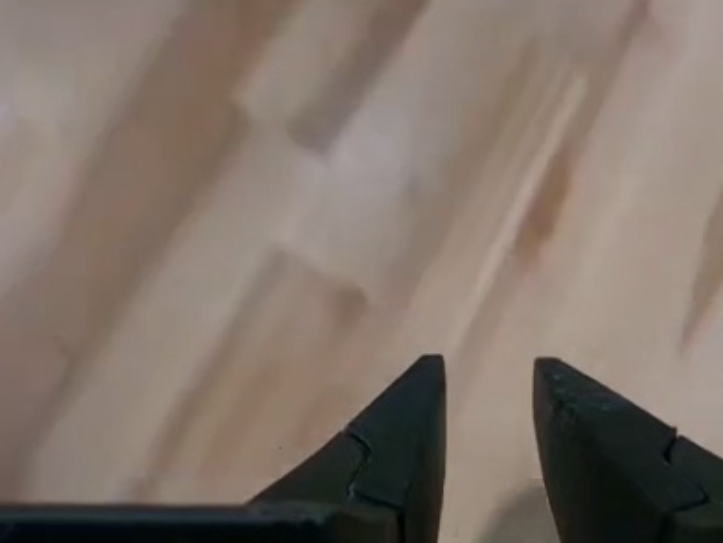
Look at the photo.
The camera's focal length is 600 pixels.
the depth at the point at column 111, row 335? 22.0 cm
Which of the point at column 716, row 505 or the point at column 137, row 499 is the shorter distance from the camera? the point at column 716, row 505
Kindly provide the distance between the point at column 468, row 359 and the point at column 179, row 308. 11.6 cm
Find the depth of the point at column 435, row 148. 25.0 cm
